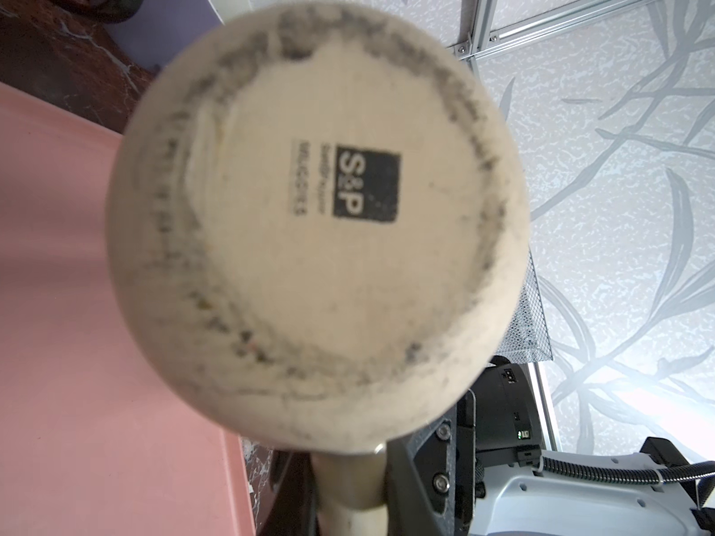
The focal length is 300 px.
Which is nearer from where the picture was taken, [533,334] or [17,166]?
[17,166]

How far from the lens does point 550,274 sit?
62.8 cm

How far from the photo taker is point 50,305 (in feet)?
0.523

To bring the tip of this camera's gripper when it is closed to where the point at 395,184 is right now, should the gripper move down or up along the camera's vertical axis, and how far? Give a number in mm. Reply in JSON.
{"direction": "up", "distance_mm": 65}

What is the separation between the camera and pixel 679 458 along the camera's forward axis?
26.6cm

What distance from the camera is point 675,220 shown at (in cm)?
57.8

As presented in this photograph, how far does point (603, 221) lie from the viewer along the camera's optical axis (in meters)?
0.606

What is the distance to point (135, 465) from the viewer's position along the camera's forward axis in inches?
7.29

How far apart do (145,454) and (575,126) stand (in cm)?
82.6

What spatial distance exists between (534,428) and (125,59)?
0.403 m

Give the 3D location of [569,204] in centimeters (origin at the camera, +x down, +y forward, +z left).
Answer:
(-12.5, 62.2, -44.3)

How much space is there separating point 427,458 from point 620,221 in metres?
0.691

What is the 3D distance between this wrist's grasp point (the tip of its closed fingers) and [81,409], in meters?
0.166

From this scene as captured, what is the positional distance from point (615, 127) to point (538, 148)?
0.145 metres

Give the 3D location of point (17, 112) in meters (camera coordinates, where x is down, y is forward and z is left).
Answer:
(-0.076, 0.159, 0.179)

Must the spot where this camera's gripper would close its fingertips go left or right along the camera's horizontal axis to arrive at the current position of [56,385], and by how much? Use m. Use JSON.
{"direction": "left", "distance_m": 0.154}

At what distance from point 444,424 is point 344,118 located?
15.4 centimetres

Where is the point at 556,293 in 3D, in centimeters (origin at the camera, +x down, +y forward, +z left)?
(4.9, 62.4, -41.6)

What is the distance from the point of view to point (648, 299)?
1.922 feet

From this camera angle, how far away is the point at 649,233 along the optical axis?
587 millimetres

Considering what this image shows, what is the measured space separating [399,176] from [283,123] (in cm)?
2.2

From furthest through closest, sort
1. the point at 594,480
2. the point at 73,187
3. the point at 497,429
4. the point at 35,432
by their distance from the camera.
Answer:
the point at 594,480
the point at 497,429
the point at 73,187
the point at 35,432

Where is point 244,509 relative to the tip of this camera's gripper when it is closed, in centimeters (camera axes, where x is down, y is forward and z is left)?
(14.0, 16.1, 9.6)

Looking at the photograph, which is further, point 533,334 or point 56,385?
point 533,334

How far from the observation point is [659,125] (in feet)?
1.925

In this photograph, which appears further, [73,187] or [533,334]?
[533,334]

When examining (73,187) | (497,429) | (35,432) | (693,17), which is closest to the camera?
(35,432)
